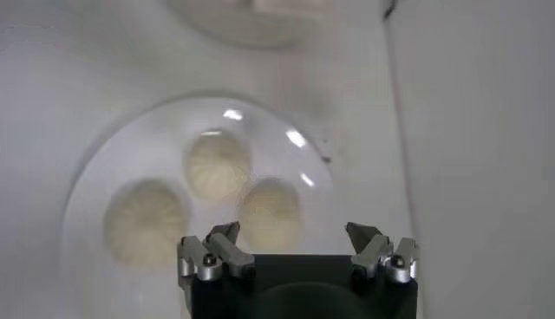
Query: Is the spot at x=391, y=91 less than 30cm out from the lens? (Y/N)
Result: N
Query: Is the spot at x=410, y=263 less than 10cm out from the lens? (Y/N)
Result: N
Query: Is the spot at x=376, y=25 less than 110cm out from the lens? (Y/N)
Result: Y
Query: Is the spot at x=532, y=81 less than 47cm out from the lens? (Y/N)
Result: Y
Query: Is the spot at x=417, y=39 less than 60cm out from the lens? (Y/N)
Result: Y
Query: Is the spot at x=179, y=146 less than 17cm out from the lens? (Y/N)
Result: N
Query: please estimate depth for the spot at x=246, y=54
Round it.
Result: Looks like 40cm.
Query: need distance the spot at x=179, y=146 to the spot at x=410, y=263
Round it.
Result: Somewhere around 27cm.
